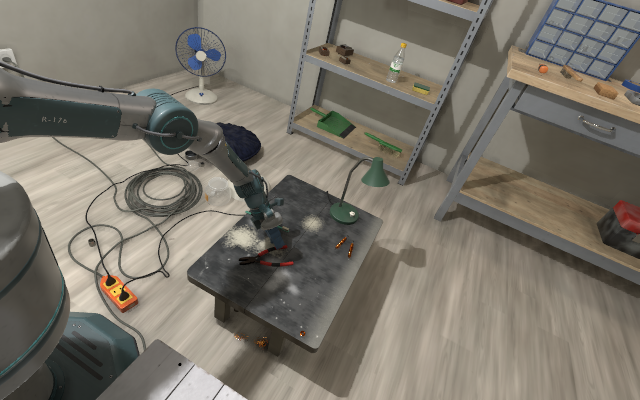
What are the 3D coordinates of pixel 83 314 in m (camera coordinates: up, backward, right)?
(-0.338, -0.991, -0.699)

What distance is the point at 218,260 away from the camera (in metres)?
1.09

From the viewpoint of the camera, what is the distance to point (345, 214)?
1.37m

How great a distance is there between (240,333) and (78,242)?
0.77m

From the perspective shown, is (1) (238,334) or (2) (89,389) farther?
(1) (238,334)

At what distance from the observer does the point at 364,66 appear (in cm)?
211.1

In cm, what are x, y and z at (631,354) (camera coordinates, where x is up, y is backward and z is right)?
(-71.3, -154.8, 143.8)

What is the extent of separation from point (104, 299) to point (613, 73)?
2.61 m

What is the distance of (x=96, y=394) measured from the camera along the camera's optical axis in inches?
32.37

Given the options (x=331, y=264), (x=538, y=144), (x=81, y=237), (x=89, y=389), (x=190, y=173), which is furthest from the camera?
(x=538, y=144)

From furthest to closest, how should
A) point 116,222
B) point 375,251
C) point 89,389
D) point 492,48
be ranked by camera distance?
1. point 492,48
2. point 375,251
3. point 116,222
4. point 89,389

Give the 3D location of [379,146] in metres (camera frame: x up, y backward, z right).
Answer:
(0.364, -2.283, 0.405)

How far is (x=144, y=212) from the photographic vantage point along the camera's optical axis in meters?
1.53

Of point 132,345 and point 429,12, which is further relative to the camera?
point 429,12

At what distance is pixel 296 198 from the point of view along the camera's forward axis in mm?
1415

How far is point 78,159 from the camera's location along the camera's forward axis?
1.73 m

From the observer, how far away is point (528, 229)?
1.80 meters

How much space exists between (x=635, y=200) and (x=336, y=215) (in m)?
1.95

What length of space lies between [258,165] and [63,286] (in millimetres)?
1450

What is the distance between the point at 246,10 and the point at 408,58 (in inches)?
49.90

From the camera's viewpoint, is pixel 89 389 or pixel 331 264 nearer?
pixel 89 389

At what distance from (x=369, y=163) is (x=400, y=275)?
0.95 metres

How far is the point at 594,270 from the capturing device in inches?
77.53
